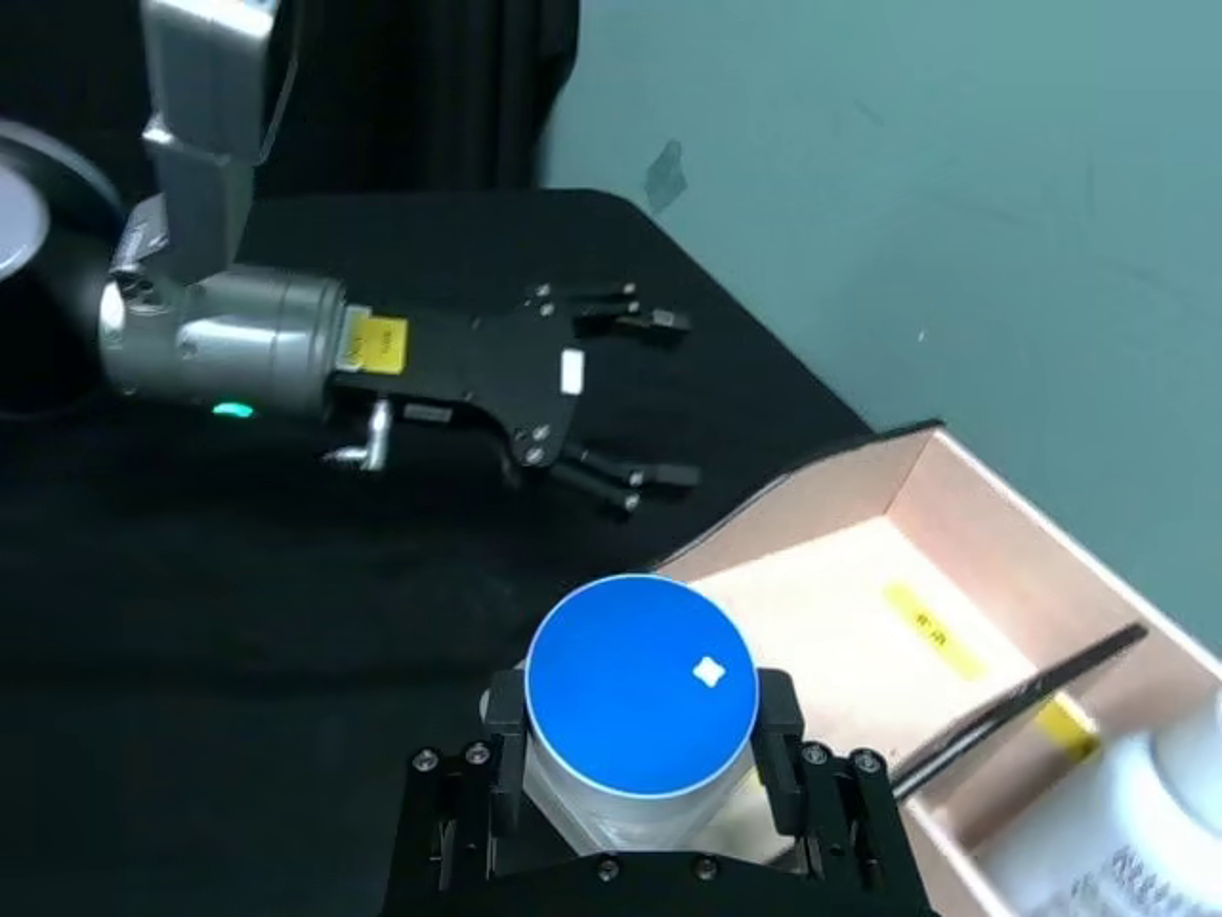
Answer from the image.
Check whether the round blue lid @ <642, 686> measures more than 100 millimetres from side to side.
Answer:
No
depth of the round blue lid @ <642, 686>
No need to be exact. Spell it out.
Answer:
One hundred fifty-two millimetres
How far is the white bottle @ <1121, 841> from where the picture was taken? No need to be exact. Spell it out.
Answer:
One hundred eighty-one millimetres
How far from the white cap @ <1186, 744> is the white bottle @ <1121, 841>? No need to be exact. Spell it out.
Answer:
Thirty millimetres
